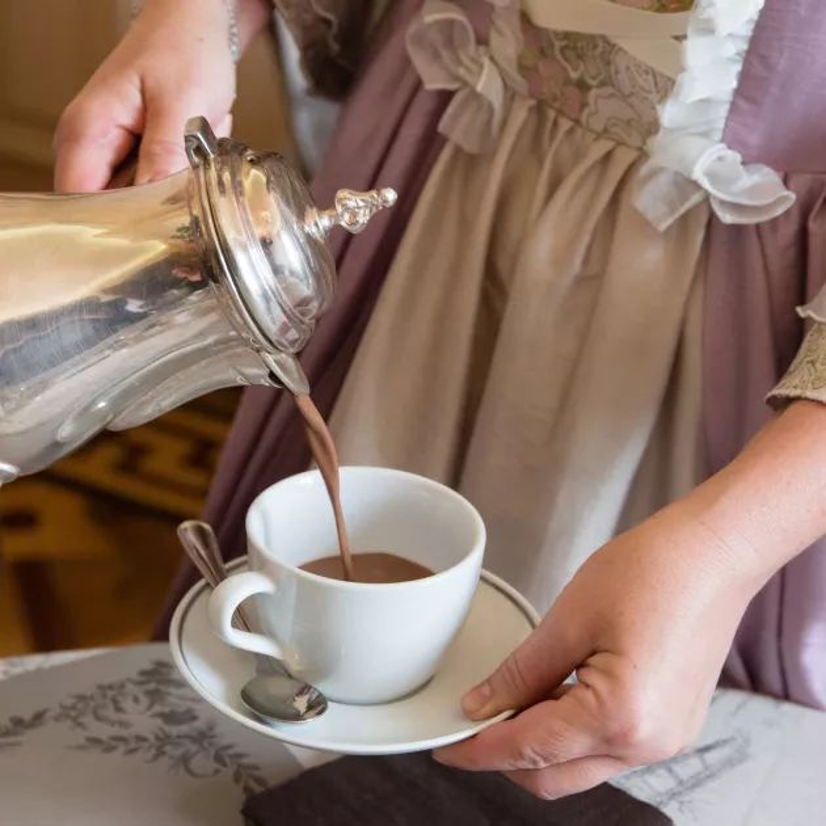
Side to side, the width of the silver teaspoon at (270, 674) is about 2.5 centimetres.
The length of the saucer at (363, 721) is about 14.8 centimetres.
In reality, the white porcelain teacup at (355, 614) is 9.9 centimetres wide.
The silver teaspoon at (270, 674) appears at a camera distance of 67.2 centimetres.
